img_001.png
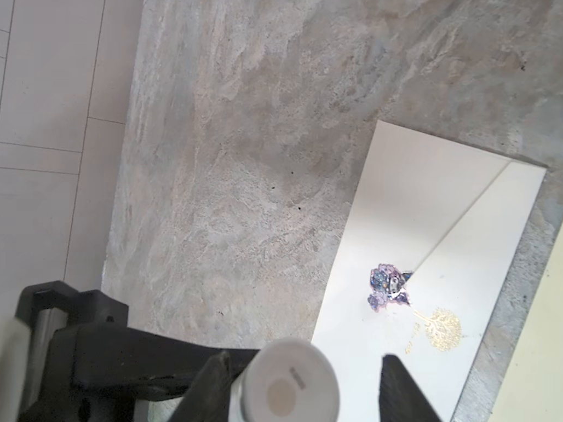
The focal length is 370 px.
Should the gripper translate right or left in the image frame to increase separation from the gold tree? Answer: Left
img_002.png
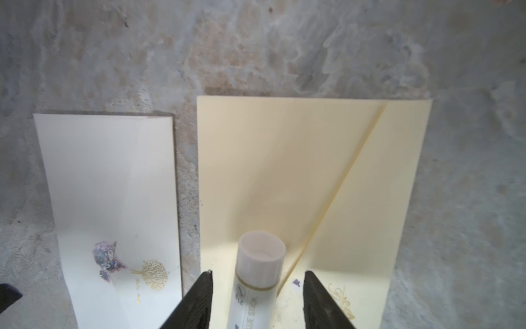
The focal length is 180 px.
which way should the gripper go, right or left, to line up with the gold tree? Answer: Left
